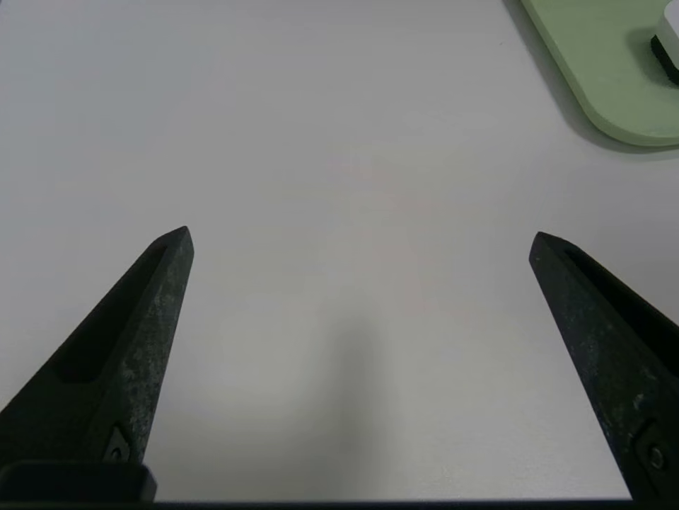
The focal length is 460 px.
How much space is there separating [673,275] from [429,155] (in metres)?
0.14

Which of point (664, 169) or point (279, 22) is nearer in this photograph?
point (664, 169)

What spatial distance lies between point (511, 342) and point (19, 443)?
198 mm

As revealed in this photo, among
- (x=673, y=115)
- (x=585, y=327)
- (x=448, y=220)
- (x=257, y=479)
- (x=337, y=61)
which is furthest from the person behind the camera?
(x=337, y=61)

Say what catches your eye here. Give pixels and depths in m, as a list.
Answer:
- white table [333, 176]: 0.273 m

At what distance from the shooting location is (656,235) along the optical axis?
0.783 ft

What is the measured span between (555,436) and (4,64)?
0.46 m

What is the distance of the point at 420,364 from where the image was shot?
8.34 inches

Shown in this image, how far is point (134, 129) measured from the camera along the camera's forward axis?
305 mm

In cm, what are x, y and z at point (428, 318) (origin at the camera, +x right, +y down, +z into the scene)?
(4.3, 3.1, 22.3)

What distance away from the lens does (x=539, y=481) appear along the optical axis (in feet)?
0.60

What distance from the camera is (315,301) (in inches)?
9.10

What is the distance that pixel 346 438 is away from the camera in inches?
7.75

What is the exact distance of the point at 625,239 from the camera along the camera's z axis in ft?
0.78

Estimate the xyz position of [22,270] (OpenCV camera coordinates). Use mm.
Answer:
(-180, 9, 252)

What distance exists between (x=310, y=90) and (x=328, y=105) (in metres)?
0.02

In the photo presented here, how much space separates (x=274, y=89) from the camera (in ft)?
1.04

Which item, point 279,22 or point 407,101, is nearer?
point 407,101
